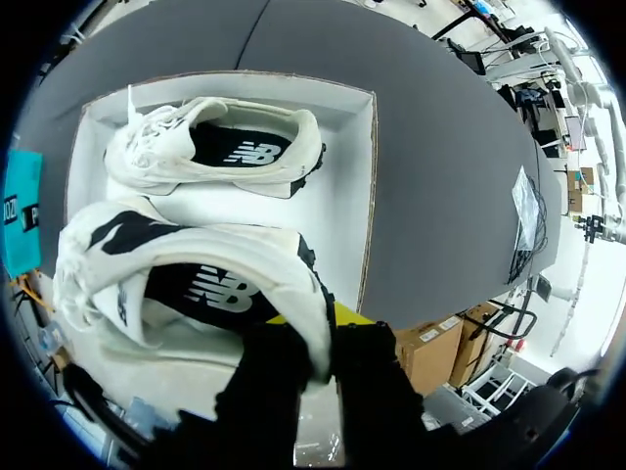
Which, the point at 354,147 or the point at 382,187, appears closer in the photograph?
the point at 354,147

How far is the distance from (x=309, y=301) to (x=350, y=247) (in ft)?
0.406

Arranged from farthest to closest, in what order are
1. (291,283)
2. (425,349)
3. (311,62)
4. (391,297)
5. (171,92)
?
(425,349)
(391,297)
(311,62)
(171,92)
(291,283)

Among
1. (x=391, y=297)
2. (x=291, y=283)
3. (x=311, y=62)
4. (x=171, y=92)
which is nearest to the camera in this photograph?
(x=291, y=283)

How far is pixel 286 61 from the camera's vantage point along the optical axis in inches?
9.38

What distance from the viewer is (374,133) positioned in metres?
0.179

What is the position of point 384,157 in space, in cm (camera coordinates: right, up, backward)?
(10.5, 11.4, -29.6)

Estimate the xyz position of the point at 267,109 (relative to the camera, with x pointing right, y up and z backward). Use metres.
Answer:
(-0.048, 0.117, -0.170)

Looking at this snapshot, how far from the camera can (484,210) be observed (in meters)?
0.380

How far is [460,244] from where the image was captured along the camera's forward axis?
0.366 metres

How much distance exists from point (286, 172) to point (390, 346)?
15.1 cm

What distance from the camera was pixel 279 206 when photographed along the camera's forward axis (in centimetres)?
26.4

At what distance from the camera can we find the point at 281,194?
0.258m

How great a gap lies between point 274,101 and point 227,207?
0.143 meters

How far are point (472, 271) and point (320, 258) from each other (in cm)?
40.0

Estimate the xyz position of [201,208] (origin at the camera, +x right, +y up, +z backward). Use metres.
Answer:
(-0.152, 0.030, -0.241)

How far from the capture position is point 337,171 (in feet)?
0.865

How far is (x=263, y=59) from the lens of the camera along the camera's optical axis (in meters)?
0.229

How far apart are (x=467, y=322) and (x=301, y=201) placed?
5.650ft

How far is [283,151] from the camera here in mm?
216

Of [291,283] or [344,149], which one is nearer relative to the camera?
[291,283]

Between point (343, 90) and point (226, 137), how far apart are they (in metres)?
0.136

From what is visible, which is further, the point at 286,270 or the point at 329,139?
the point at 329,139
